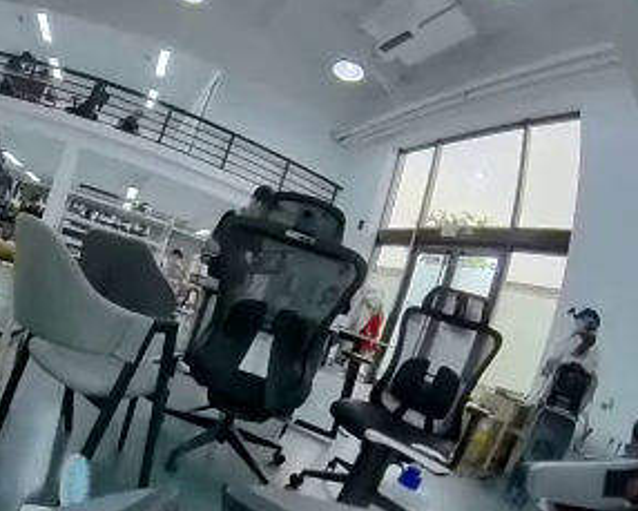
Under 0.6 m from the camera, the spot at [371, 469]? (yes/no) yes
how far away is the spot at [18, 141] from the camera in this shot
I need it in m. 4.0 m
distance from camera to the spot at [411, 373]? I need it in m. 1.7 m
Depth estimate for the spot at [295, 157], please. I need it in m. 6.7 m
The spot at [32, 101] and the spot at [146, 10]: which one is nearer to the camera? the spot at [32, 101]
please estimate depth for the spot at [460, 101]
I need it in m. 5.3 m
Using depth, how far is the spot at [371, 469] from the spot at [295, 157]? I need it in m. 6.7 m
